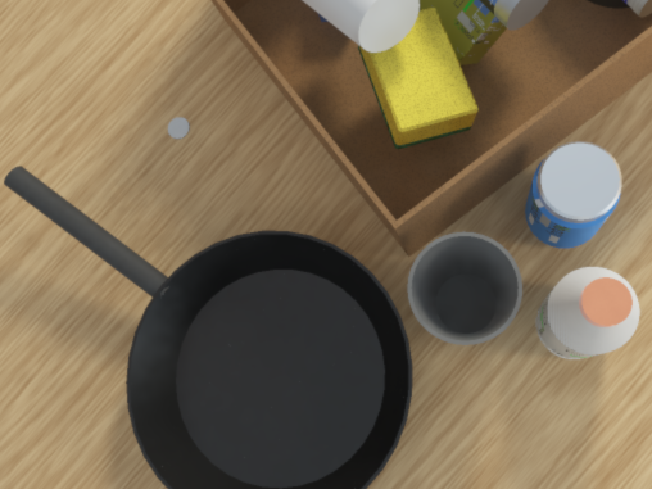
### Along the viewing direction, how far away is the cup at column 465, row 288 in mm?
629 mm

### Give the depth of pixel column 410, row 128 relative to the camera. (Unit: mm)
579 mm

### Tell me the distance between the cup at column 465, row 288 and the bottle at column 588, row 313. (Unit: mm)
183 mm

### Identify the one closer to the camera: pixel column 335, row 91 or the jar at column 573, row 194.
The jar at column 573, row 194

### What's the camera's distance to the bottle at column 588, row 313 in mm?
451 mm

### what is distance of pixel column 439, row 126 to the camera
(Unit: mm)
589 mm

### I'd like the distance from the camera to pixel column 222, row 372. (Unit: mm)
657 mm

